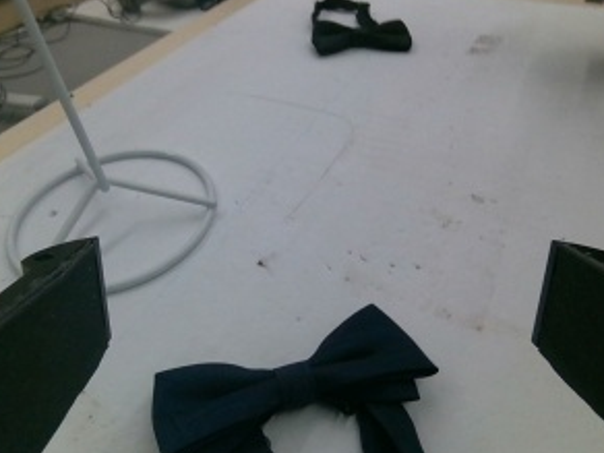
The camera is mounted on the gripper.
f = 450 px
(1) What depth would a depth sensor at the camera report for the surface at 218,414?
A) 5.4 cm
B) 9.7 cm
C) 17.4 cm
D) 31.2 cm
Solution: C) 17.4 cm
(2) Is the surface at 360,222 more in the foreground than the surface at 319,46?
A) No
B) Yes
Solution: B) Yes
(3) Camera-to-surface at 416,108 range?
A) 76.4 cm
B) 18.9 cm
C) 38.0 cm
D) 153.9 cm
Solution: C) 38.0 cm
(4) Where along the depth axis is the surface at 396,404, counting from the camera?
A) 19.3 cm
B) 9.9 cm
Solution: A) 19.3 cm
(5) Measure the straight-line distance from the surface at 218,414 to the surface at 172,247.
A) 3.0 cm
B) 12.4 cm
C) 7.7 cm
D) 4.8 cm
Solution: B) 12.4 cm
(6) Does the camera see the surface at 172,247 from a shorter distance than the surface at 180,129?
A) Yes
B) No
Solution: A) Yes
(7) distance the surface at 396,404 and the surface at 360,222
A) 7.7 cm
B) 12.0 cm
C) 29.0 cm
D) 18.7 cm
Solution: B) 12.0 cm
